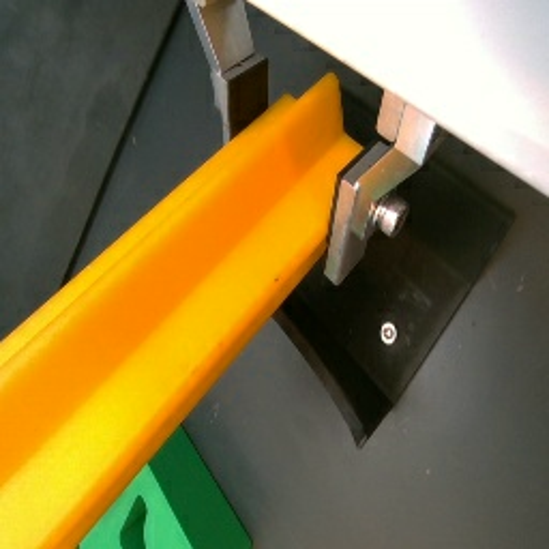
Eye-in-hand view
Tell me if the spot at (x=462, y=408) is nearer to the camera than 10 cm. True or false? False.
Which of these is closer to the viewer: the spot at (x=324, y=472) or the spot at (x=112, y=217)? spot at (x=324, y=472)
What depth would a depth sensor at the camera report for the spot at (x=93, y=378), in centimeters? Number only. 10.9
Depth of the spot at (x=200, y=412) from the viewer, in centimeters? Number only. 28.8
